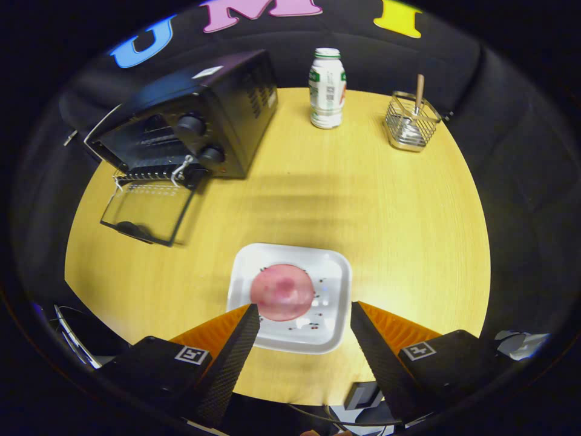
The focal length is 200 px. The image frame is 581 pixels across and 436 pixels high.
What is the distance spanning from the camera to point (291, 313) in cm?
22.6

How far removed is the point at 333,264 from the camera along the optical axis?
25.0cm

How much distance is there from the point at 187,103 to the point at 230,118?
67mm

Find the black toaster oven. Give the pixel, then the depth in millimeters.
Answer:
(197, 115), 175 millimeters

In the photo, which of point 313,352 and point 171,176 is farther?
point 171,176

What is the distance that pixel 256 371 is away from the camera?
0.657 ft

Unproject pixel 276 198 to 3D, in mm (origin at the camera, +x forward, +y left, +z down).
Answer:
(306, 22, -34)

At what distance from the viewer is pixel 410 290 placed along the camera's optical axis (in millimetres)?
220

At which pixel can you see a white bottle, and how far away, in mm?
[327, 88], 265 mm

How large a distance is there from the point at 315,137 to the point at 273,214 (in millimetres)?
194

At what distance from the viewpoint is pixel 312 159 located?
12.89 inches

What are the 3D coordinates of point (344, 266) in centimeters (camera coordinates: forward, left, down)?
(24.3, -6.9, 7.2)

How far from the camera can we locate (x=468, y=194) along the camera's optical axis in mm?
256

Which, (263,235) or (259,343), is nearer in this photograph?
(259,343)

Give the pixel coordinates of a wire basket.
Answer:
(410, 124)

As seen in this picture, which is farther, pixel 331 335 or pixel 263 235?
pixel 263 235

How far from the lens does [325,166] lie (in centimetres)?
31.7

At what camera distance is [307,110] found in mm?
401

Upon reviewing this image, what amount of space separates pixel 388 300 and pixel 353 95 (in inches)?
21.72

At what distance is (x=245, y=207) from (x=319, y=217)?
117mm

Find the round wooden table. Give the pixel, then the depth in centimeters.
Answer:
(397, 230), 25.7 centimeters

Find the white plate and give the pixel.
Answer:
(330, 273)
